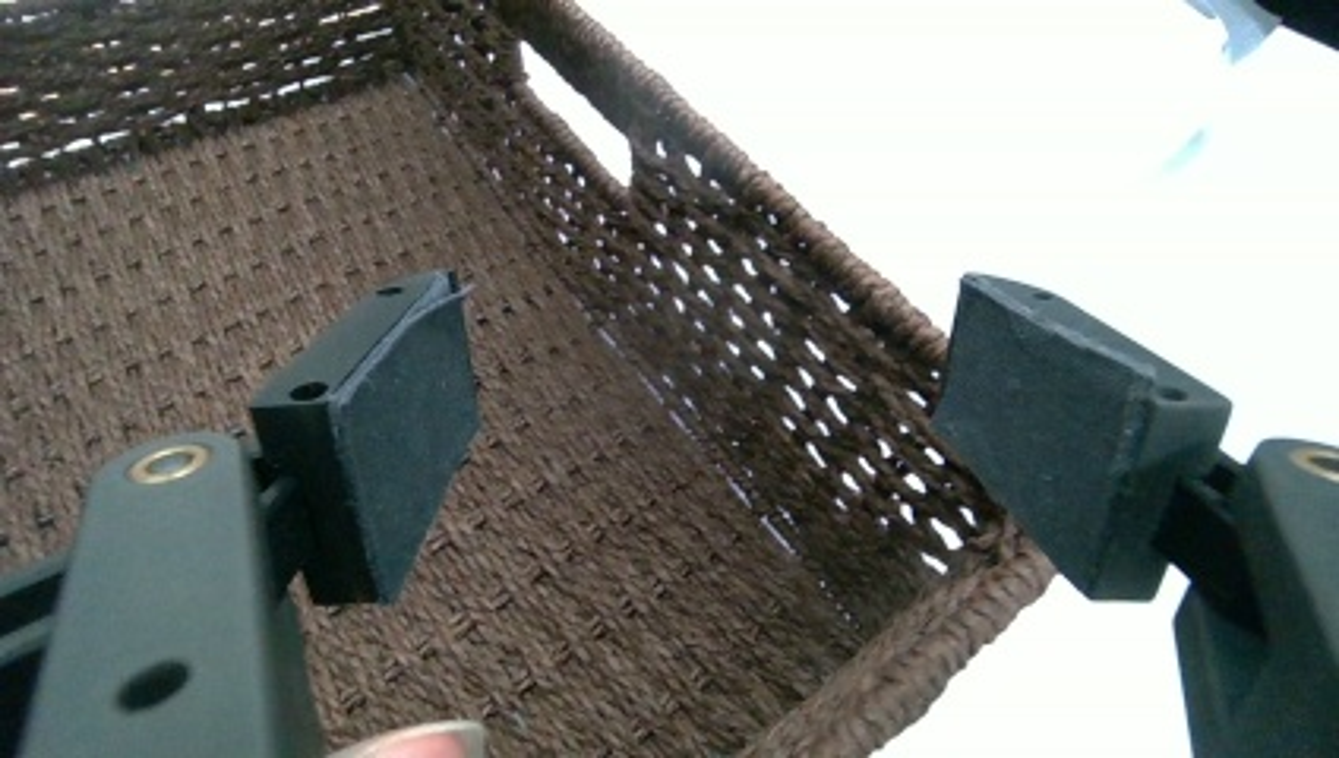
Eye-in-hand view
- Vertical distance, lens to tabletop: 22.4 cm
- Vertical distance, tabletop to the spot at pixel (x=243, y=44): 3.1 cm
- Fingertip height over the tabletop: 13.9 cm
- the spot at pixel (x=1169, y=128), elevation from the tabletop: 0.0 cm
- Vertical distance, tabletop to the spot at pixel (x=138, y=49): 3.8 cm
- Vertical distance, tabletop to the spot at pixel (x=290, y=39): 2.8 cm
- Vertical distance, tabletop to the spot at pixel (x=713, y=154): 11.4 cm
